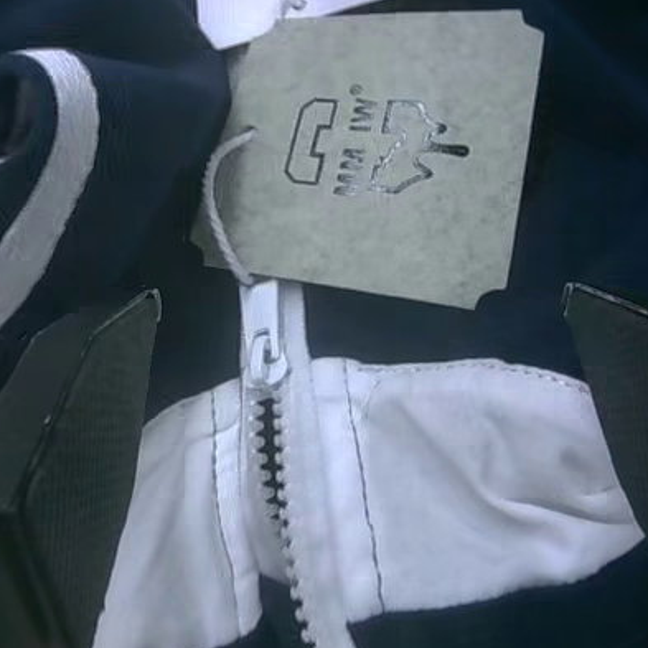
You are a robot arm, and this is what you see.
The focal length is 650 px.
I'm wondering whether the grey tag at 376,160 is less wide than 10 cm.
Yes
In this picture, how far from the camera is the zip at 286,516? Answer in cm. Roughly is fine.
~11 cm
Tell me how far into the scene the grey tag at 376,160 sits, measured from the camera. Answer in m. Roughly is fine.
~0.13 m
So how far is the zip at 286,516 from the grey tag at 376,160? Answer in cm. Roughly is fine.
~7 cm
